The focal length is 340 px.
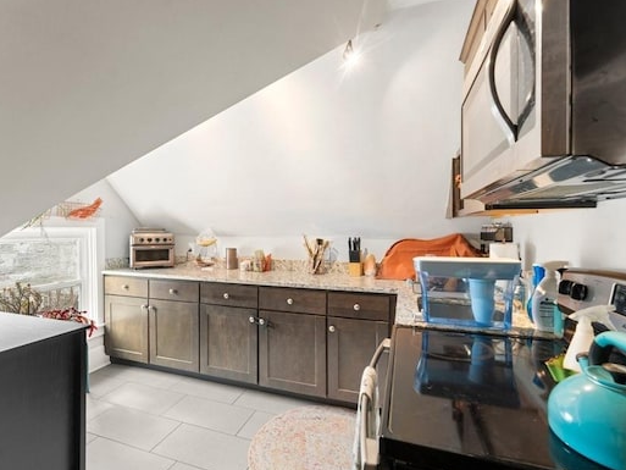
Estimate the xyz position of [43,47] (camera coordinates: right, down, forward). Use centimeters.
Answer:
(-45, -31, 54)

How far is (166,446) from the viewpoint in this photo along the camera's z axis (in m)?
2.10

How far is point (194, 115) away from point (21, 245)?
2.56m

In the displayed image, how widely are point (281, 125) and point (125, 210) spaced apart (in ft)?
6.93

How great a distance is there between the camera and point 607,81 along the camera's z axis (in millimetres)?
542

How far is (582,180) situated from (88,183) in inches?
46.7

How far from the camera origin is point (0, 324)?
1218 millimetres

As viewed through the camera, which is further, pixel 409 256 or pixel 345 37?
pixel 409 256

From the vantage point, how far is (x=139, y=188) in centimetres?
332

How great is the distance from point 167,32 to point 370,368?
3.46 ft

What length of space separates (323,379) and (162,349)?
1.53 meters

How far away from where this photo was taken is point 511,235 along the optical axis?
264 centimetres

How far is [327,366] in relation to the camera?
267 centimetres

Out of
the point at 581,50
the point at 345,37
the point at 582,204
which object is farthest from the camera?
the point at 345,37

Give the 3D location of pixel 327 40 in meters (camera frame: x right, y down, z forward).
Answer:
(0.06, -0.82, 1.47)

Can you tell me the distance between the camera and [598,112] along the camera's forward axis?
1.78ft

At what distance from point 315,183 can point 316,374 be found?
1.53 m

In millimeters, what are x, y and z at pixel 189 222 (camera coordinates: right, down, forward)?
(-1358, -134, 3645)

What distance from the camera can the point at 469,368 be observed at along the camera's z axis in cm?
107

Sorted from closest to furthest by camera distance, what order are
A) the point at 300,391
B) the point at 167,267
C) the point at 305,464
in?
the point at 305,464
the point at 300,391
the point at 167,267

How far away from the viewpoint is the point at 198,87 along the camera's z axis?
0.92m

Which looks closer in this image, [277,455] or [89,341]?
[277,455]

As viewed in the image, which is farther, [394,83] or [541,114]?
[394,83]
